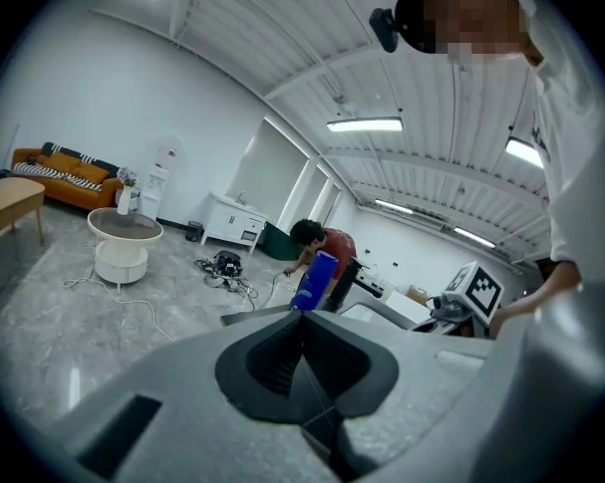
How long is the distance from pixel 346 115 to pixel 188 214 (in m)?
3.228

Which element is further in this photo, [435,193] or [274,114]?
[435,193]

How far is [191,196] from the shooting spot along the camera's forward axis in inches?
86.61

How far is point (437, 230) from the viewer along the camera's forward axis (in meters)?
3.860

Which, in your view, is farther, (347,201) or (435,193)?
(347,201)

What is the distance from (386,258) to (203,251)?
5376mm

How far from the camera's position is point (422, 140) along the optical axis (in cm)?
171.2

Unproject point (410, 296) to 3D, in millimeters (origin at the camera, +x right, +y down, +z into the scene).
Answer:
(3373, 1738, 4004)

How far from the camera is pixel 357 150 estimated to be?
290.3 centimetres

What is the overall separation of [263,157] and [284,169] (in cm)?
61.5

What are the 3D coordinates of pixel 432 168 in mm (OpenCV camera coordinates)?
(2212, -1232, 1941)

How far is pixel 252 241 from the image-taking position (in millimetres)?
2846

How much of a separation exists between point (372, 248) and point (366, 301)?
200.75 inches

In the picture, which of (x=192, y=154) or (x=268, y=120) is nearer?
(x=192, y=154)

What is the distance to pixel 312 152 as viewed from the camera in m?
3.573

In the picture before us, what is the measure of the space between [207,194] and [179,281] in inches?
69.49

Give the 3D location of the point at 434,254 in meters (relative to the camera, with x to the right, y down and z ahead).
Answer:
(4.345, 0.449, 4.048)

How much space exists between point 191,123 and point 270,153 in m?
1.617

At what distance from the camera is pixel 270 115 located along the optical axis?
96.49 inches

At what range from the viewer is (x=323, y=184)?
4414mm

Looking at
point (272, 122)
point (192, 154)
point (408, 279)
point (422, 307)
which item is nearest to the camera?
point (192, 154)

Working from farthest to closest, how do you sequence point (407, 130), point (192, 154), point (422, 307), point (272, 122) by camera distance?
1. point (272, 122)
2. point (422, 307)
3. point (192, 154)
4. point (407, 130)

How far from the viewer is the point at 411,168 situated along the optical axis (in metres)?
2.531
